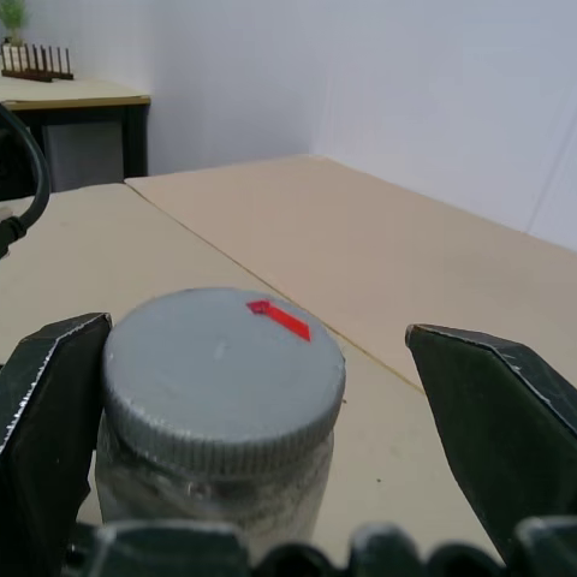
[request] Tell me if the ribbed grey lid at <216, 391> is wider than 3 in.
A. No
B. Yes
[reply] A.
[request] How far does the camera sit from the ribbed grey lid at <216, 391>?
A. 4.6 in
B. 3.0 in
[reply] B.
